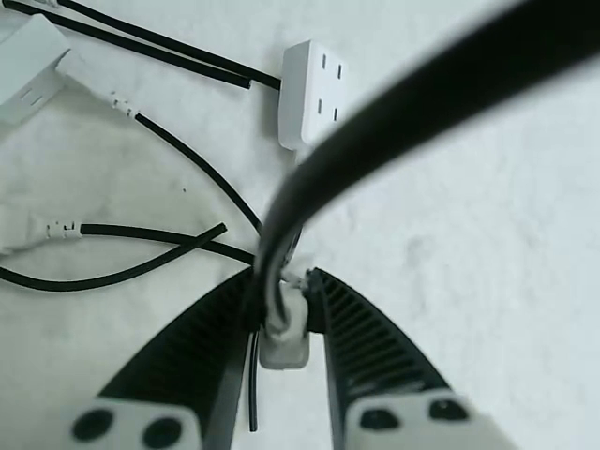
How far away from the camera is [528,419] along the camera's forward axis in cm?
21.1

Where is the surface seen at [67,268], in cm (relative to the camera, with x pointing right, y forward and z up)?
(-11.8, 20.9, -2.1)

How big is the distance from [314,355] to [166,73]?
0.164 metres

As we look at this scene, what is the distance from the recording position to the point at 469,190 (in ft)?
0.729

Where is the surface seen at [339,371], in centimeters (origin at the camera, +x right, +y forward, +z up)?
(0.7, 9.2, -3.2)

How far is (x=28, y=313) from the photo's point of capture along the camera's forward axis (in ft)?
0.676

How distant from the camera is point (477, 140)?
0.738 ft

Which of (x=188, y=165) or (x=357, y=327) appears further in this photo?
(x=188, y=165)

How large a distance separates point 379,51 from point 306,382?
0.579ft

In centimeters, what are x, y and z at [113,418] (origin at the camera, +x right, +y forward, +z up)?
(-3.4, 7.4, -3.3)

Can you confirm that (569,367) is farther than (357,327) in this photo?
Yes

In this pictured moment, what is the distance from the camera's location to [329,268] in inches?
8.45

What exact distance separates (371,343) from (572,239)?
0.174 meters

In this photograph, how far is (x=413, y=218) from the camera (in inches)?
8.63

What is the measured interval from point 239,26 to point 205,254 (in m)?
0.122

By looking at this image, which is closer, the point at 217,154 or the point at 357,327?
the point at 357,327

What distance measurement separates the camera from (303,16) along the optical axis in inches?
8.96

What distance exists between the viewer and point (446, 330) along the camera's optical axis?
0.214m

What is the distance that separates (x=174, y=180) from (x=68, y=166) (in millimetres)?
53

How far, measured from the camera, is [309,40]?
0.676 feet

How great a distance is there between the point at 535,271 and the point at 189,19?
0.224 metres
